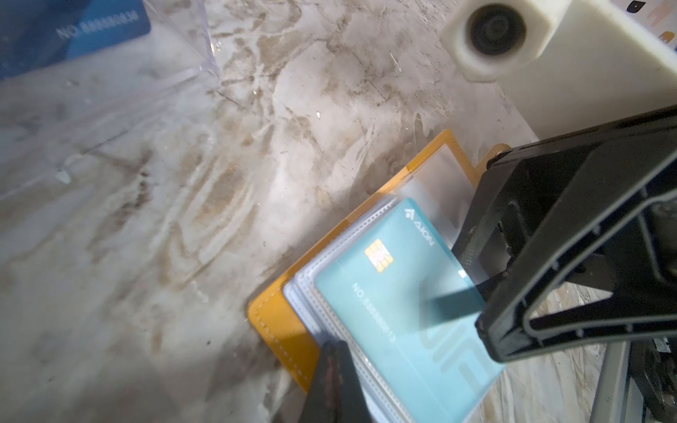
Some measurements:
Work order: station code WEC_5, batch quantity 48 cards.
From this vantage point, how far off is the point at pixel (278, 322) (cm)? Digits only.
9.2
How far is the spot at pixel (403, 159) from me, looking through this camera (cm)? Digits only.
16.8
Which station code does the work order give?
WEC_5
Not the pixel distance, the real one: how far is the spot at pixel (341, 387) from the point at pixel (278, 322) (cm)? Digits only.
3.4
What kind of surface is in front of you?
It is a pale, marble-patterned surface with grey and brown veining.
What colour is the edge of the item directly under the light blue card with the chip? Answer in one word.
Yellow
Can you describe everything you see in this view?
A light blue card with a chip and printed lettering lies on a yellow-edged holder, with black gripper fingers reaching in around it. At the top left, part of a darker blue card shows in a clear plastic case. Everything is on a marble-patterned surface, and some white and black hardware is visible on the right.
